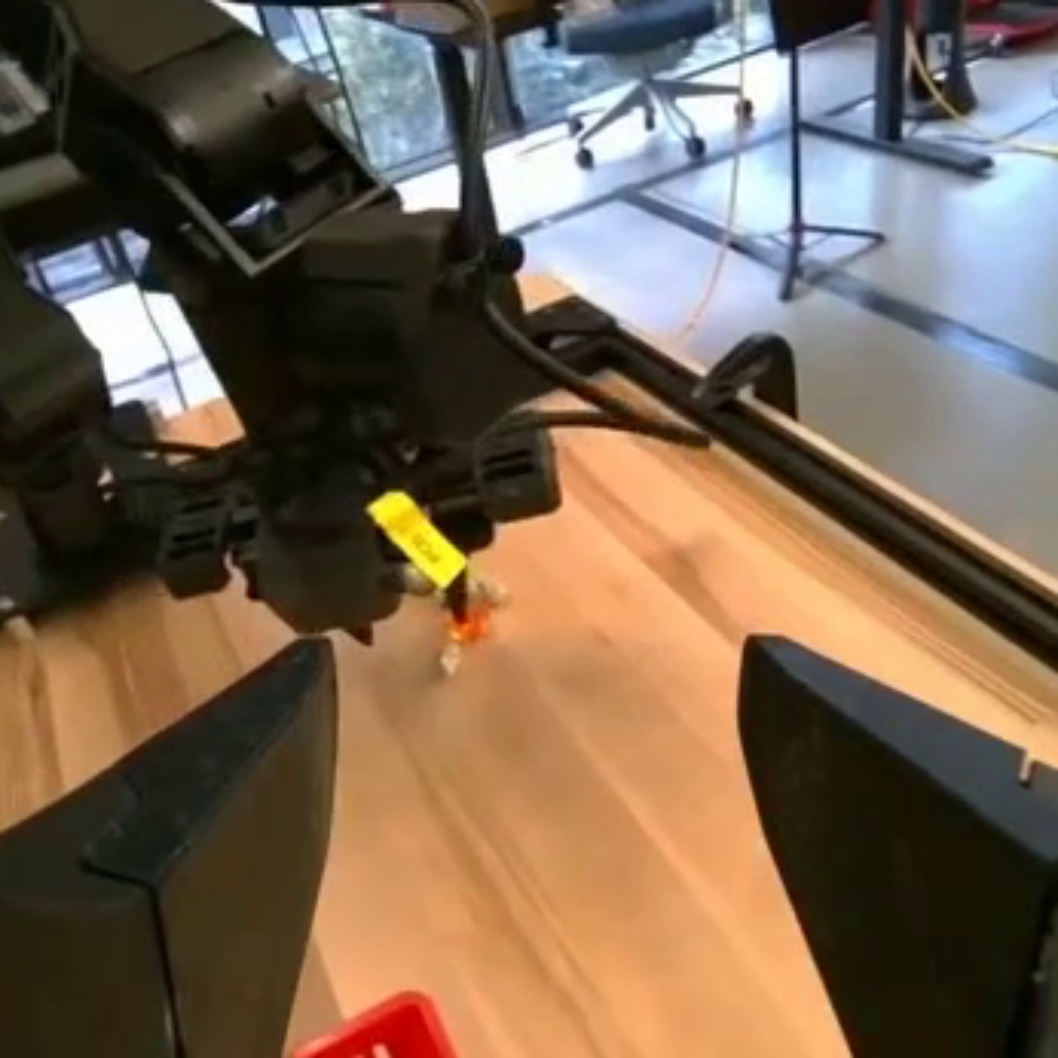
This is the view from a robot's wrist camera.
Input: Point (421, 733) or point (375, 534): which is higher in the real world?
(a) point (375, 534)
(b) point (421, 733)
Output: (a)
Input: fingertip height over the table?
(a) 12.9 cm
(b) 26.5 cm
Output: (b)
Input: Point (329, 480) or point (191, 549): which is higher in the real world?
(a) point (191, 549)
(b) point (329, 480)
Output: (b)
